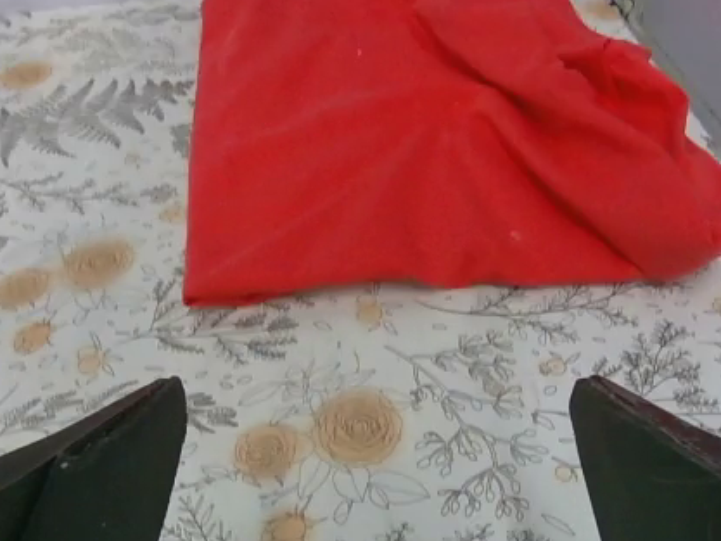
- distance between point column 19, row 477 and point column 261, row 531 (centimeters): 18.8
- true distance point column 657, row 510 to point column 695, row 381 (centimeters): 22.9
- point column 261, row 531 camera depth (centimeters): 26.6
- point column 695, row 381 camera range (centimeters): 30.2
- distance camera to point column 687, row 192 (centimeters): 33.5
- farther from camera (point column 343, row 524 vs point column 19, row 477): point column 343, row 524
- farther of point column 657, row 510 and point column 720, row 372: point column 720, row 372
